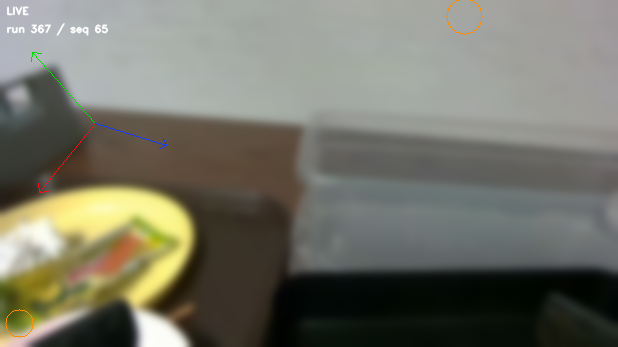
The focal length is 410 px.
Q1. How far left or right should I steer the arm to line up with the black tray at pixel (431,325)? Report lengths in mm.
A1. right 77

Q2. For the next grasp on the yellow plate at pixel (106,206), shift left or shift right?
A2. left

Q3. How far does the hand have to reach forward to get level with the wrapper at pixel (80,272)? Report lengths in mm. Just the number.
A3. 175

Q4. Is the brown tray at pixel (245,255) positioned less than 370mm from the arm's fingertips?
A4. yes

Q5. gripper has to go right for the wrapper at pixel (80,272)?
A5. no

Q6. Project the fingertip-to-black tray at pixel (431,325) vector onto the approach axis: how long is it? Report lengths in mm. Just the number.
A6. 163

